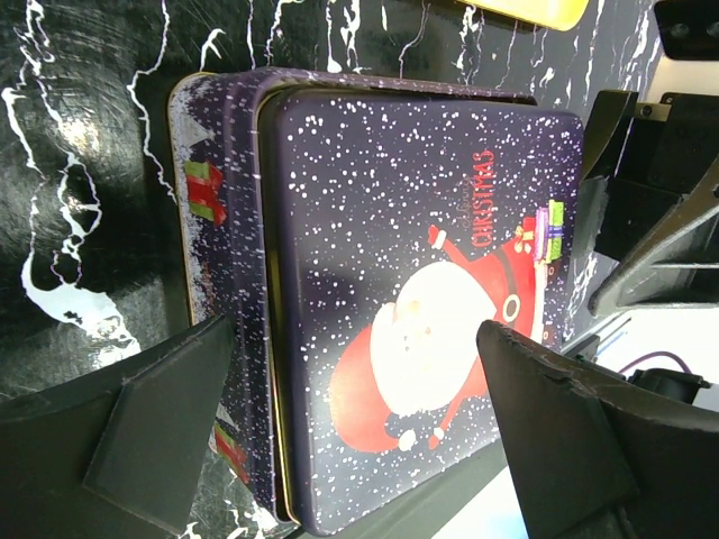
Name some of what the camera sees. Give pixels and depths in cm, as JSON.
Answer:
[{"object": "Santa lid", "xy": [427, 292], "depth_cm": 17.0}]

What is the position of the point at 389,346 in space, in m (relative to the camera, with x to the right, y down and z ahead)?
(0.010, 0.027, 0.163)

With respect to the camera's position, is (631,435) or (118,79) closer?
(631,435)

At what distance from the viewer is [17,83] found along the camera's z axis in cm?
12.3

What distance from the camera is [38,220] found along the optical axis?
0.135m

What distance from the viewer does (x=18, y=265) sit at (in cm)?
13.5

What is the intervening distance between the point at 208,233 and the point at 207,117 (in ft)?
0.125

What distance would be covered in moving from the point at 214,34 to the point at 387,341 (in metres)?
0.128

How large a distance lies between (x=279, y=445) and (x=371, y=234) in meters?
0.082

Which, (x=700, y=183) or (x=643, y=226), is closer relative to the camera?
(x=700, y=183)

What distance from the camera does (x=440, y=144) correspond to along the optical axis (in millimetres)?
158

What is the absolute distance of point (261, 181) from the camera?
12.6cm

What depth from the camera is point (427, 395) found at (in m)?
0.183

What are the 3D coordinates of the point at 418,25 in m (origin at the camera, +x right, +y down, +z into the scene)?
(0.030, -0.129, 0.225)

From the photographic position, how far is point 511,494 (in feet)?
1.802

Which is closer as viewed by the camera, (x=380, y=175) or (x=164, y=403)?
(x=164, y=403)

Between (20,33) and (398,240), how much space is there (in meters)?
0.126

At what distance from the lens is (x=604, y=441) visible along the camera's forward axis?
0.075 meters
